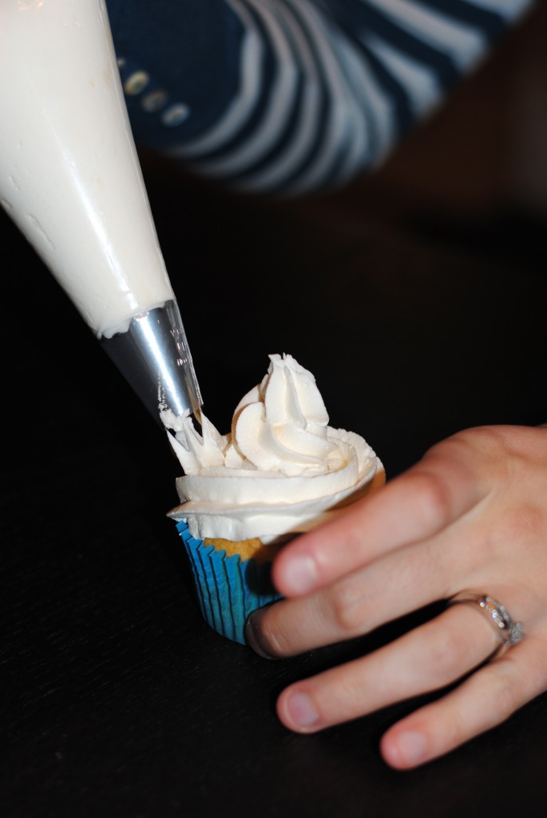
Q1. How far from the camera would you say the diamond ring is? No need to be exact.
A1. Approx. 0.37 metres.

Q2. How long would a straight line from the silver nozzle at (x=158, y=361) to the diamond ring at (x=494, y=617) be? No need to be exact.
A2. Approx. 0.12 metres.

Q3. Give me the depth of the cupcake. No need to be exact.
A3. Approx. 0.39 metres.

